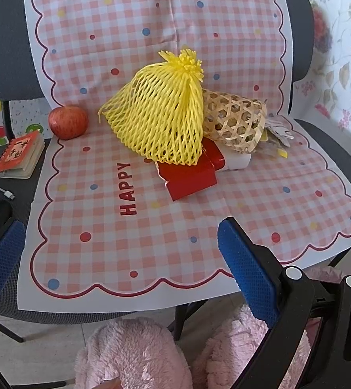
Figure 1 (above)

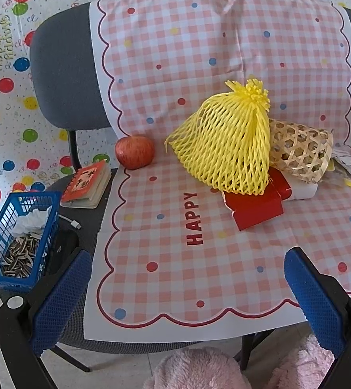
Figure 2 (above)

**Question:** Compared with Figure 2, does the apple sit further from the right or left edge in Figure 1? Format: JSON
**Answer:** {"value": "right"}

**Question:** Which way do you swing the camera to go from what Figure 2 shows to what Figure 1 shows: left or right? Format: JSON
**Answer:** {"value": "right"}

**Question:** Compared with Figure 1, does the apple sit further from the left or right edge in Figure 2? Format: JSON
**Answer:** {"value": "left"}

